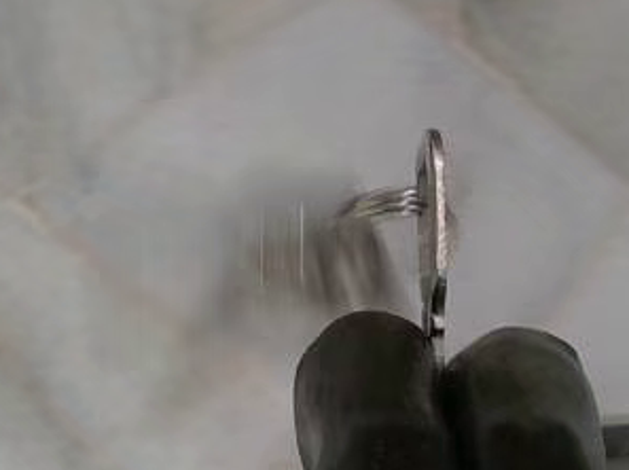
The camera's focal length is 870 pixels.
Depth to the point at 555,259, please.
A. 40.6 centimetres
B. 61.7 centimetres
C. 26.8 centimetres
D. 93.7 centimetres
B
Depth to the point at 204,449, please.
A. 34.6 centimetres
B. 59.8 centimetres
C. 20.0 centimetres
B
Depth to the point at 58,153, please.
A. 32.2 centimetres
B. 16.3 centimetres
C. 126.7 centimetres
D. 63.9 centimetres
D
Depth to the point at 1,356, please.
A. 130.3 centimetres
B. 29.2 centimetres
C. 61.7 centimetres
C
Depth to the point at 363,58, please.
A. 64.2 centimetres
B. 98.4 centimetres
A
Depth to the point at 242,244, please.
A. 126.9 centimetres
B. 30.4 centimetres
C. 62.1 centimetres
C
